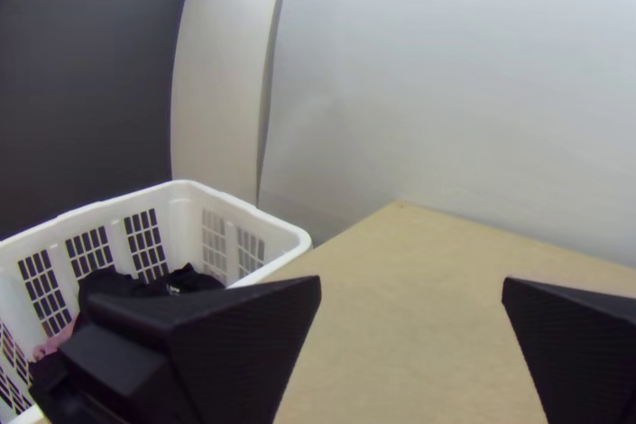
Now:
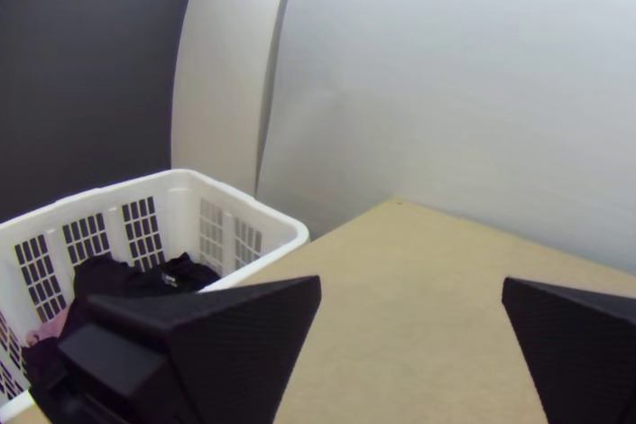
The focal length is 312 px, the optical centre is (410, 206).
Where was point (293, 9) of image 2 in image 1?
[288, 15]
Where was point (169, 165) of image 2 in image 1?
[169, 175]
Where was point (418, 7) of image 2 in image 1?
[412, 9]
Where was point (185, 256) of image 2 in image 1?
[189, 267]
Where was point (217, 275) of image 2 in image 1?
[222, 284]
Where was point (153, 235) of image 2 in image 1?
[156, 246]
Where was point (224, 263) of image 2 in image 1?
[228, 273]
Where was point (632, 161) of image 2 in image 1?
[632, 155]
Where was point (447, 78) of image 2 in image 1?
[444, 80]
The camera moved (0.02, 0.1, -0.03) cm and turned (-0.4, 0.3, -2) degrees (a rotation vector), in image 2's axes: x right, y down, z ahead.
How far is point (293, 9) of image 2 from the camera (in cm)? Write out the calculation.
Same point in image 1: (288, 15)
Lens distortion: too large to triangulate
Depth by eye ≈ 59.5 cm
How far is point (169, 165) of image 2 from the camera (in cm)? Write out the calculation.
Same point in image 1: (169, 175)
Lens distortion: too large to triangulate
Depth by eye ≈ 94.8 cm
